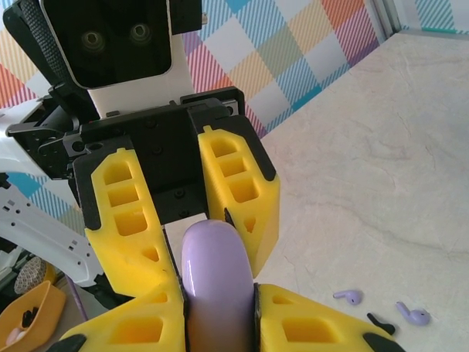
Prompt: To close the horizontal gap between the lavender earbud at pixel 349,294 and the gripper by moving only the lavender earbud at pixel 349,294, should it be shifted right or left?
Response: left

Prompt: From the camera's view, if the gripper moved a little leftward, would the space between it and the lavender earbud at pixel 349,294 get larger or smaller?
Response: larger

